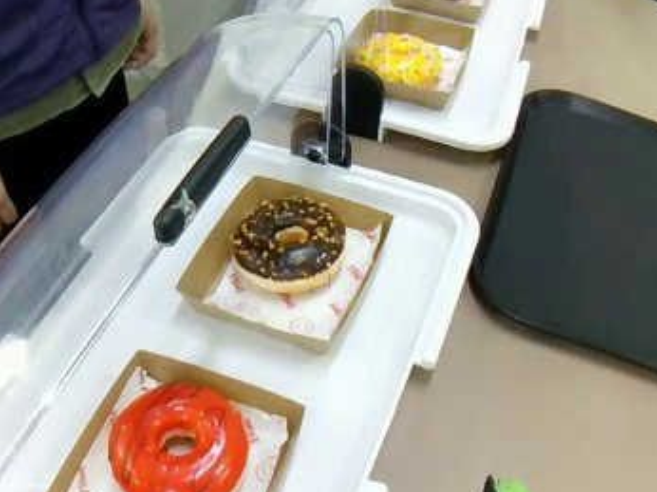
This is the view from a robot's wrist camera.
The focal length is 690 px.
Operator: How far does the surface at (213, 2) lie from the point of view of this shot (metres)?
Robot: I'd say 1.322 m.
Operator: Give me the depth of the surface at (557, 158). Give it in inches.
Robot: Maybe 27.1 in.
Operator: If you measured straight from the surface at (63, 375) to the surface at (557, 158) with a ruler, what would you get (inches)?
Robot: They're about 21.8 in apart.
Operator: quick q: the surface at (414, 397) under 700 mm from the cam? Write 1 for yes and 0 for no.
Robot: 1
